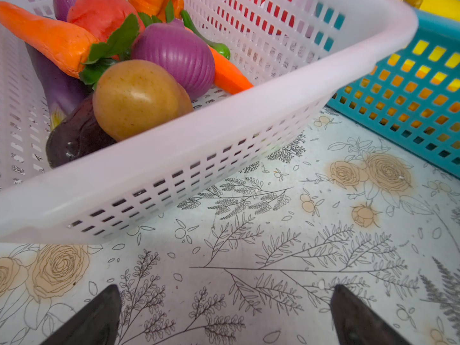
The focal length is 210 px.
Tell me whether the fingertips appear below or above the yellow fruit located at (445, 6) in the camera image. Below
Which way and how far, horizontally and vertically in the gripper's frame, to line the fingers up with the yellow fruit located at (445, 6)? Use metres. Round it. 0.25 metres right, 0.14 metres up
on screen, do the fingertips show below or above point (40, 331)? Above
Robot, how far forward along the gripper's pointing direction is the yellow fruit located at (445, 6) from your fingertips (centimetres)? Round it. Approximately 23 centimetres
